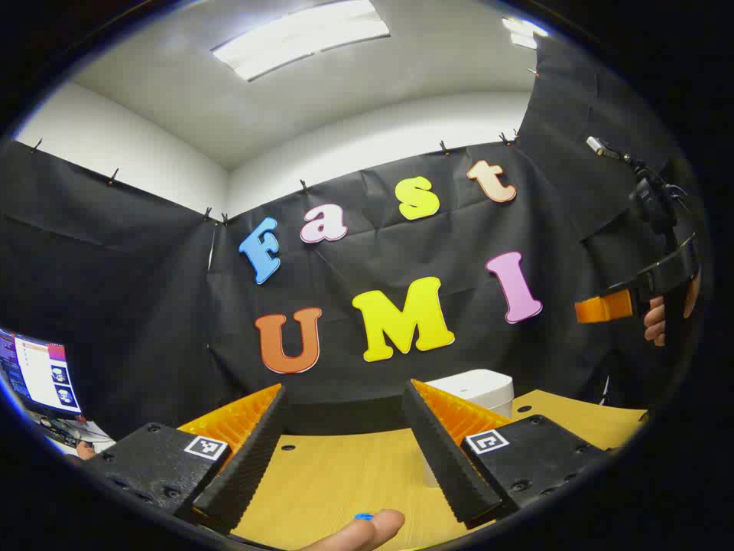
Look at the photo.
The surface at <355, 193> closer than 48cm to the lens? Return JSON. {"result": false}
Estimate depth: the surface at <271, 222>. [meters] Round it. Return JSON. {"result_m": 1.10}
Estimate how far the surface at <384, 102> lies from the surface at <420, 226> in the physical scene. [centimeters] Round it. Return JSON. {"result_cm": 138}
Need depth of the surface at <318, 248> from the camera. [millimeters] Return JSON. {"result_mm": 1003}
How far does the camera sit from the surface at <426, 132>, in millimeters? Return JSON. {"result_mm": 1246}
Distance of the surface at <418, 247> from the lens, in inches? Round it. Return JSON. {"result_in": 36}
